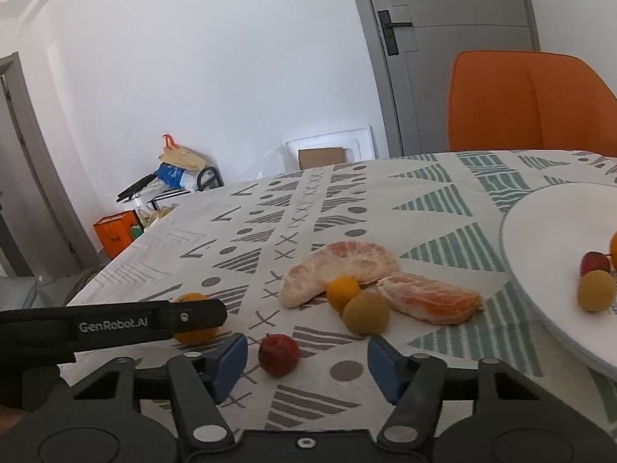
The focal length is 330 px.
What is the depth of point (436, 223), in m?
0.27
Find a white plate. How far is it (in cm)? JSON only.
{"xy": [547, 233], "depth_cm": 18.7}
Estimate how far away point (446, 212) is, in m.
0.28
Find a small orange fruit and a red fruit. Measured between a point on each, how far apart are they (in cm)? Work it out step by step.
Small orange fruit: at (344, 288), depth ≈ 20.6 cm
Red fruit: at (278, 353), depth ≈ 17.9 cm
Offset across the image ≈ 5.3 cm
Depth offset = 20.6 - 17.9 = 2.7 cm
Straight-line distance = √(offset across the image² + depth offset²) = √(5.3² + 2.7²) = 5.9 cm
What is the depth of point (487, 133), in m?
0.54
